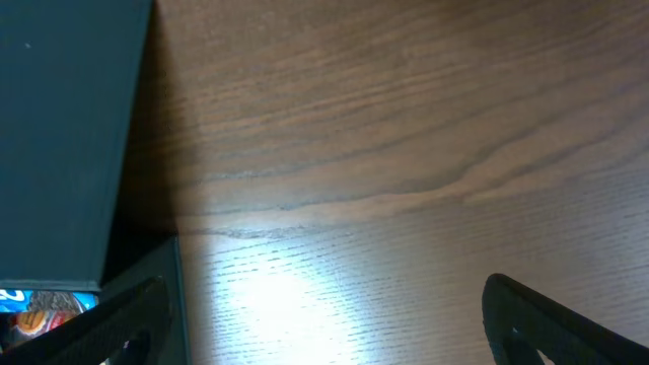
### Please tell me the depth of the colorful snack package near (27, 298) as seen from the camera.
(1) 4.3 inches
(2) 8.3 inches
2

